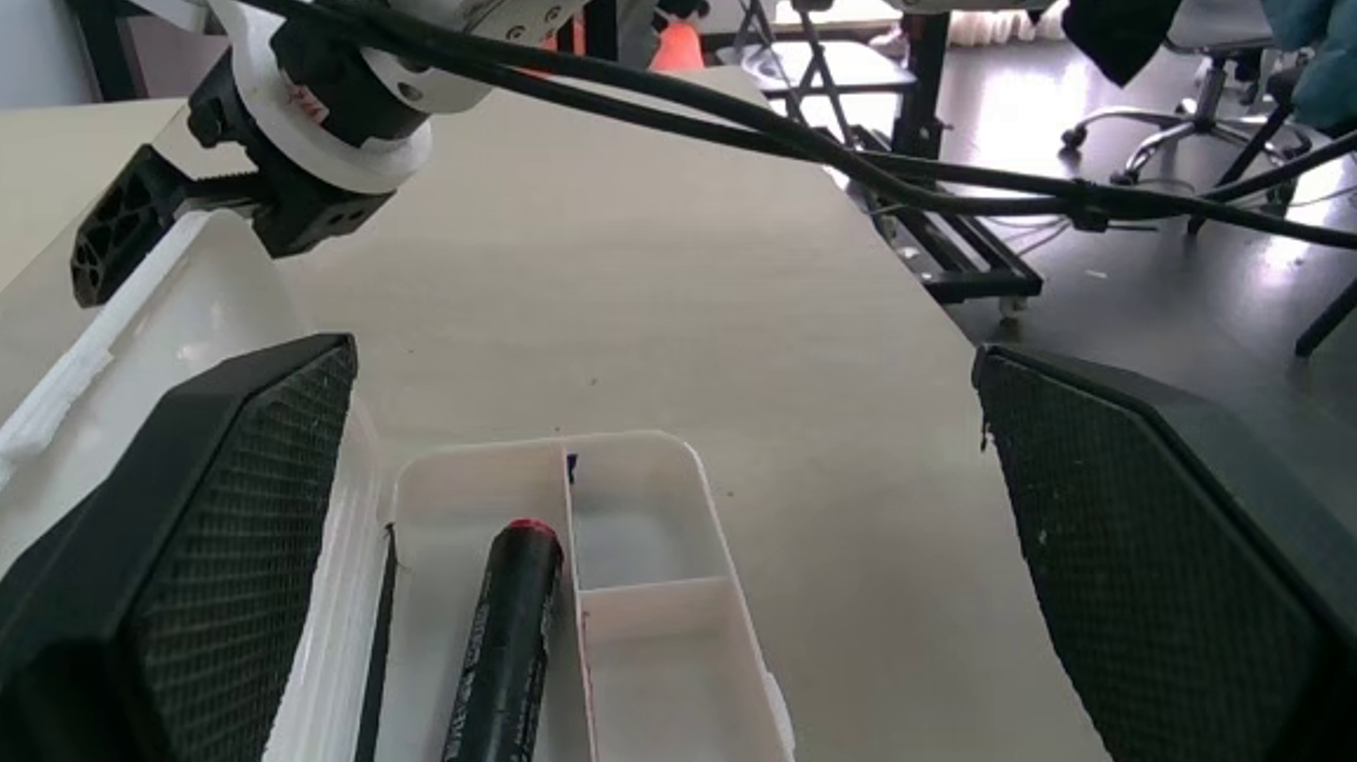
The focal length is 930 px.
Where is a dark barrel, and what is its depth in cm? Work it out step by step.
Pixel: (485, 711)
Endpoints: (458, 692), (542, 712)
Apparent span = √((542 − 458)² + (712 − 692)²) = 86 px
Real span ≈ 1.8 cm
Distance = focal length × real span ÷ apparent span = 930 × 1.8 ÷ 86 = 19.5 cm
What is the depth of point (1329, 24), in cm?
22.9
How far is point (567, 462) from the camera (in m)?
0.270
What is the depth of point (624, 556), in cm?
25.0
